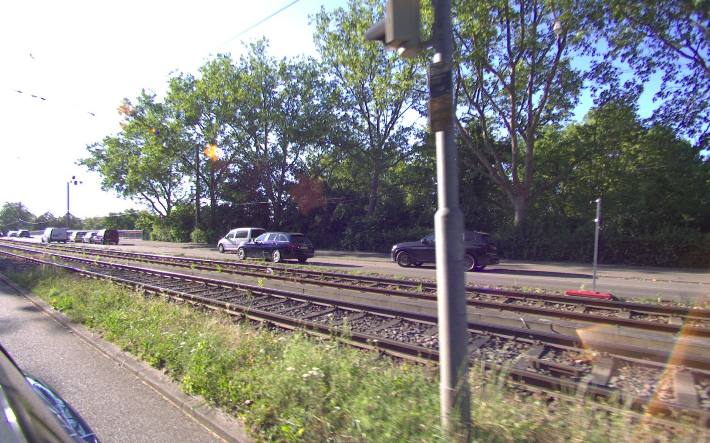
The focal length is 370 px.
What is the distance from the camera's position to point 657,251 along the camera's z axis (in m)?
15.7

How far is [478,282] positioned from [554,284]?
2.32 meters

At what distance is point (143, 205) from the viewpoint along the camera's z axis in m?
47.8

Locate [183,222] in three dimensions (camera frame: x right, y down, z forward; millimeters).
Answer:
(-20443, 271, 45346)

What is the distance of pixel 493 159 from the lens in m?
22.5

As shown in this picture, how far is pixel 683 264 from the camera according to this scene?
15.2 metres

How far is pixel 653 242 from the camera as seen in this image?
15756 mm

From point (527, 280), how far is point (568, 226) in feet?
35.1

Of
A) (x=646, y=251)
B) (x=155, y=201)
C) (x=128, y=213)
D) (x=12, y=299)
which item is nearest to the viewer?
(x=12, y=299)

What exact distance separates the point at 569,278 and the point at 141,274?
15.1m

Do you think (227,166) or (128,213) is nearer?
(227,166)

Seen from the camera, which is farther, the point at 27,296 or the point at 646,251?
the point at 646,251

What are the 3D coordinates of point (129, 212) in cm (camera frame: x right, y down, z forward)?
(-4300, -147, 7217)

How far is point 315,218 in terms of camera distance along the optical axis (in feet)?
99.2

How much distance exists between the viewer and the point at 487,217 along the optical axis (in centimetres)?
2170

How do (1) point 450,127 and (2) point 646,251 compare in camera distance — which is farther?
(2) point 646,251

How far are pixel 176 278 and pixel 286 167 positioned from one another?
2607 cm

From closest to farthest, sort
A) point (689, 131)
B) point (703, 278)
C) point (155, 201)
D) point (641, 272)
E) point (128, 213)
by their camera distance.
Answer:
point (703, 278)
point (641, 272)
point (689, 131)
point (155, 201)
point (128, 213)

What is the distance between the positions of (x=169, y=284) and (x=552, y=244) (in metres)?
17.0

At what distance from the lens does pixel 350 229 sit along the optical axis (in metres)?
26.8

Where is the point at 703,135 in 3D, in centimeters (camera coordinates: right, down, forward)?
(1847, -431, 1925)

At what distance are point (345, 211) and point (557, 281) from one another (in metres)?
16.2

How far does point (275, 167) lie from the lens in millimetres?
35800
